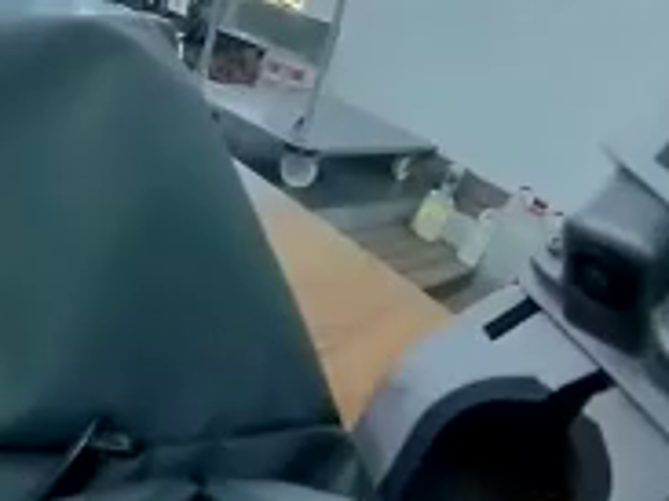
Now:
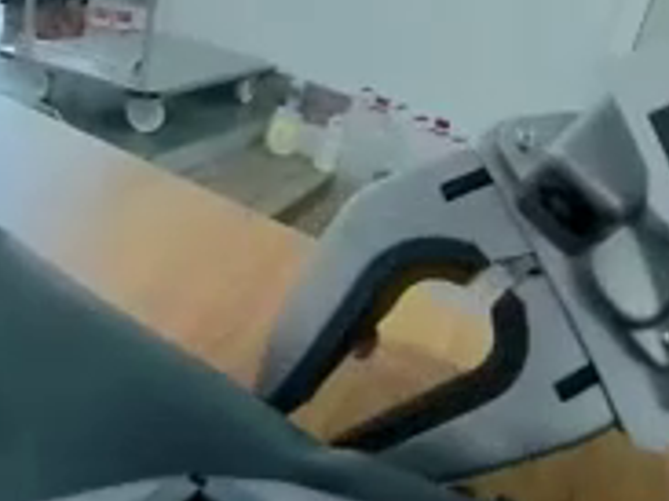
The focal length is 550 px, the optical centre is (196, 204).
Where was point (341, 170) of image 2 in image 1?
[484, 267]
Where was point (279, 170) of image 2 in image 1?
[424, 252]
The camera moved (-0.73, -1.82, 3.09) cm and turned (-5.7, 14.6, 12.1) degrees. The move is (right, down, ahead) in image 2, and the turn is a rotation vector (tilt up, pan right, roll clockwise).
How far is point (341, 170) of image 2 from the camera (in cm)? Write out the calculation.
Same point in image 1: (484, 267)
Lens distortion: too large to triangulate
Estimated depth ~ 228.7 cm
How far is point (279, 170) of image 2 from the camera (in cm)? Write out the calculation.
Same point in image 1: (424, 252)
Lens distortion: too large to triangulate
Estimated depth ~ 206.5 cm
